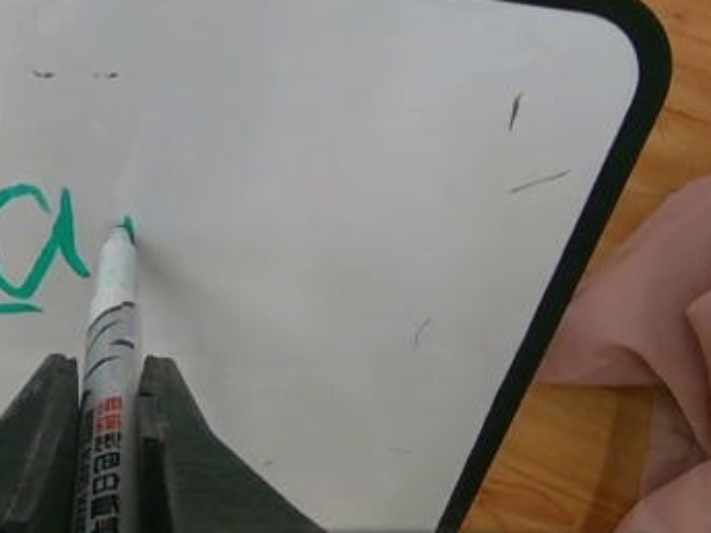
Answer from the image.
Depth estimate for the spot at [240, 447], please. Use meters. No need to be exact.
0.23 m
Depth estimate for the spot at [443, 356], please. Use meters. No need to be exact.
0.21 m
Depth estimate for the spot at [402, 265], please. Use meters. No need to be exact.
0.20 m
